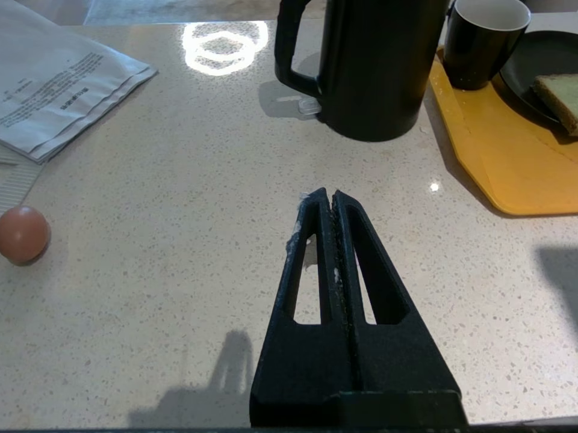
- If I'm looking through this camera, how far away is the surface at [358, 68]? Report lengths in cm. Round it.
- 42 centimeters
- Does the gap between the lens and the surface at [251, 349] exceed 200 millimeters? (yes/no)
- yes
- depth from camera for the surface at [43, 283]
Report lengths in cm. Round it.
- 39 centimeters
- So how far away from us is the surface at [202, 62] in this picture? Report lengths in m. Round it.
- 0.58 meters
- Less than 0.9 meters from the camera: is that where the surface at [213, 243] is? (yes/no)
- yes
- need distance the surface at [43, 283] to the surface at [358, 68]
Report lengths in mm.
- 393 millimeters
